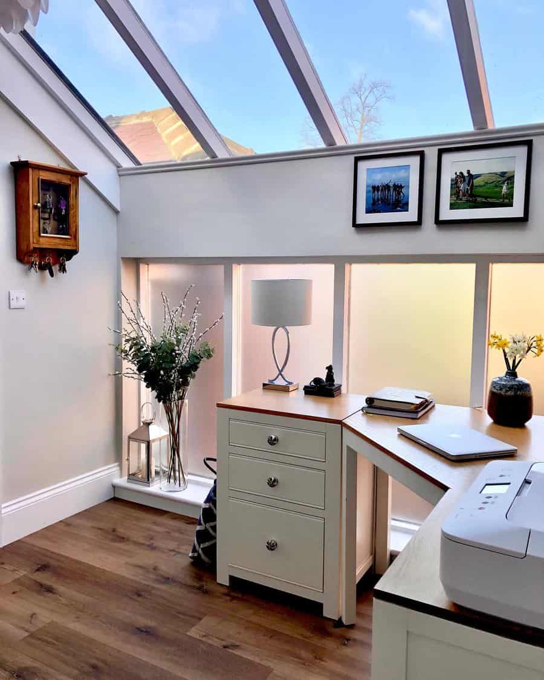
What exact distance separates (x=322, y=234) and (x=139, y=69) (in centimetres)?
121

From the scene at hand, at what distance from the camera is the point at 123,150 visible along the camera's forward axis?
3518 mm

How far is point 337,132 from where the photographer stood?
2852mm

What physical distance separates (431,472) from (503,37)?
1716 mm

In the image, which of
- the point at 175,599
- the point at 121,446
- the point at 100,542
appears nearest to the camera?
the point at 175,599

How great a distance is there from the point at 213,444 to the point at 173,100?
1913 millimetres

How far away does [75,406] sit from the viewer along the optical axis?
340cm

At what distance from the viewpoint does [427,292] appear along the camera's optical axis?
2783 millimetres

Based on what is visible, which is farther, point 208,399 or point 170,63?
point 208,399

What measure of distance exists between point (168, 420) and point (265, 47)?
199 cm

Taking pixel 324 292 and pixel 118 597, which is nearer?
pixel 118 597

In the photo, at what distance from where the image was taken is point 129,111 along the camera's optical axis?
10.5ft

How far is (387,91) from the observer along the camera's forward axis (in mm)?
2537

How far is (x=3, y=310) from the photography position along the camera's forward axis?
2955 mm

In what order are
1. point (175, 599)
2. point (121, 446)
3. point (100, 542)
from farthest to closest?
point (121, 446)
point (100, 542)
point (175, 599)

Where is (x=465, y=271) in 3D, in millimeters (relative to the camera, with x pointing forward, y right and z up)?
(2686, 875, 312)

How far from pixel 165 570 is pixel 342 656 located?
974mm

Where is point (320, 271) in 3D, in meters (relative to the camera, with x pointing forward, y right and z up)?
(3.07, 0.25, 0.35)

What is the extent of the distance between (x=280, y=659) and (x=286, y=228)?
1917mm

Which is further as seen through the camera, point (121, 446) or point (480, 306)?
point (121, 446)

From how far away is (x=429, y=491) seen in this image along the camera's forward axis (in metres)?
1.57

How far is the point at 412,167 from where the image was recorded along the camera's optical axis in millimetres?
2627

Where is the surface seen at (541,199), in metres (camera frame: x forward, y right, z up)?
(2.38, 1.08, 0.56)
